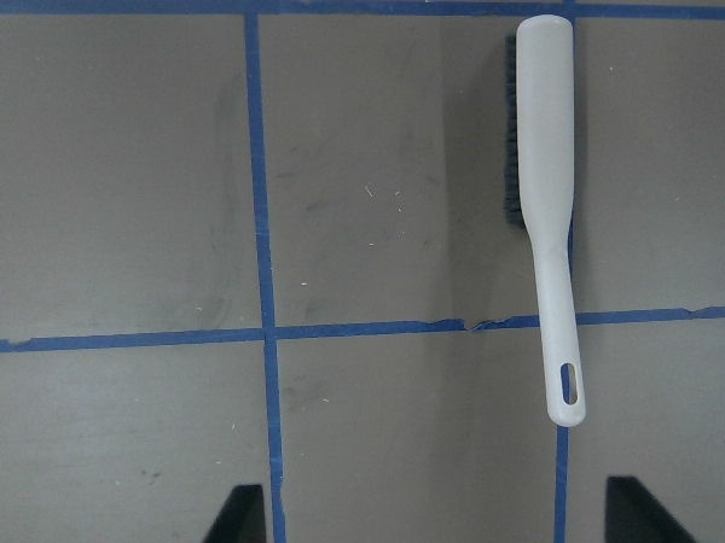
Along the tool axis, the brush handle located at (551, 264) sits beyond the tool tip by 23.5 centimetres.
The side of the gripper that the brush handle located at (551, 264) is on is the right.
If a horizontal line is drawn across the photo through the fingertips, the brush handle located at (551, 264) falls above it.
